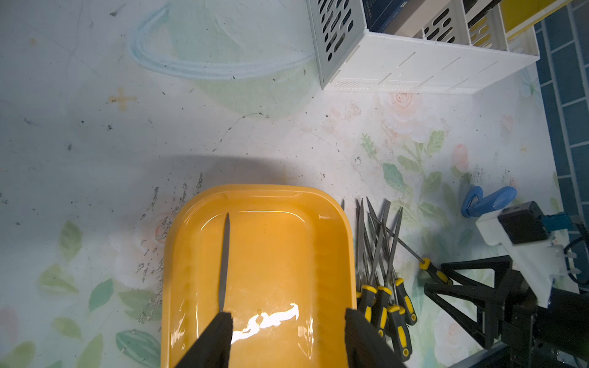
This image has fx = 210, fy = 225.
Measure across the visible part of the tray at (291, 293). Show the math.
Actual span ≈ 16.5 cm
Edges: (163, 276), (354, 275)
Span in pixels = √((354 - 163)² + (276 - 275)²) = 191 px
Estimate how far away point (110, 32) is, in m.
0.215
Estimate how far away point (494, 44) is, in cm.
29.7
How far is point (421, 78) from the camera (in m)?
0.305
